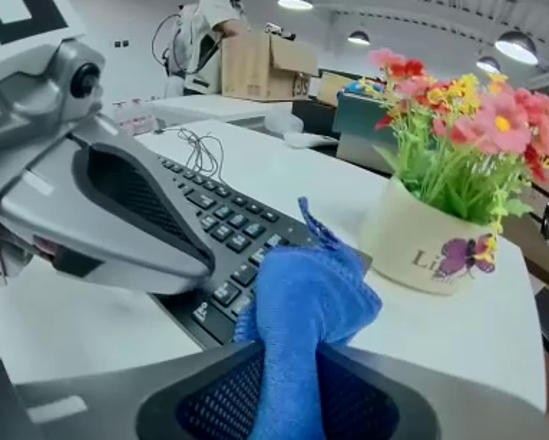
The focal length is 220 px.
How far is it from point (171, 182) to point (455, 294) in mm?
261

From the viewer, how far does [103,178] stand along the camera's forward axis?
0.337 ft

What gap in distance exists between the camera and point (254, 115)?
78.5cm

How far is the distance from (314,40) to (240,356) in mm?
5873

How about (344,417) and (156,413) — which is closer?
(156,413)

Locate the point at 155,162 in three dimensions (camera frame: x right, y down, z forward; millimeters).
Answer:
(-73, -36, 125)

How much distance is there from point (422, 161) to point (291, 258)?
0.136m

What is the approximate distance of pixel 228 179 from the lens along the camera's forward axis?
30.9cm

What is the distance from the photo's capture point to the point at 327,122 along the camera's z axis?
0.539m

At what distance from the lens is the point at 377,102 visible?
12.94 inches

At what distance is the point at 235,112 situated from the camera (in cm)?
73.3

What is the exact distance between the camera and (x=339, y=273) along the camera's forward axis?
4.58 inches

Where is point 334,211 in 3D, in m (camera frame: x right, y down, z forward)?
(0.074, -0.011, 0.262)

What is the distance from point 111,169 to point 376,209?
0.213 meters

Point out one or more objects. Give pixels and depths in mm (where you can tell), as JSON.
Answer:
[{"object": "cloth", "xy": [300, 317], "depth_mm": 99}, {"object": "person", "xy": [224, 10]}, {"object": "keys", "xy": [211, 209], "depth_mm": 205}]

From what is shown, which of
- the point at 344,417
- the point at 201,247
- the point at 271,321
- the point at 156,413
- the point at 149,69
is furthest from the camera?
the point at 149,69

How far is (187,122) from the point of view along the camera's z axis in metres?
0.801
